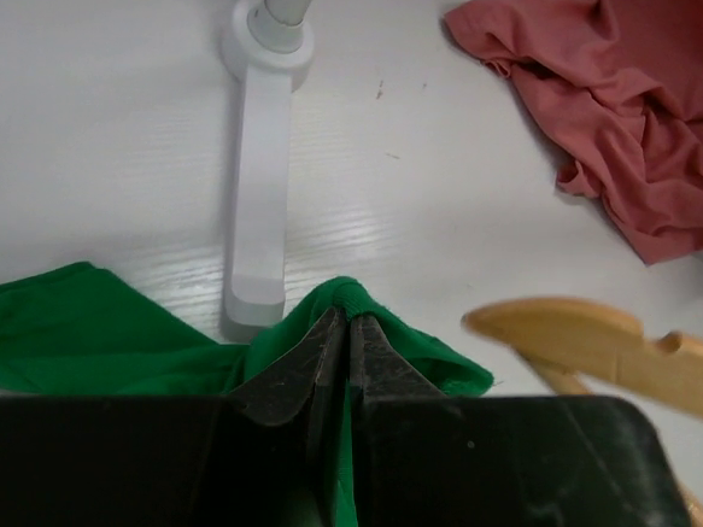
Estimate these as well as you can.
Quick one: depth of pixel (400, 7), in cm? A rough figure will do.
Around 39 cm.

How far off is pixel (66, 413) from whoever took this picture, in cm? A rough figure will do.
Its depth is about 3 cm.

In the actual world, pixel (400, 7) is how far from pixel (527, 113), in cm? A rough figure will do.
It comes to 14 cm.

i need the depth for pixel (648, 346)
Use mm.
Roughly 127 mm.

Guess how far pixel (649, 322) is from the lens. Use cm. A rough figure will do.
Approximately 40 cm.

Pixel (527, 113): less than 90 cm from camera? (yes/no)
yes

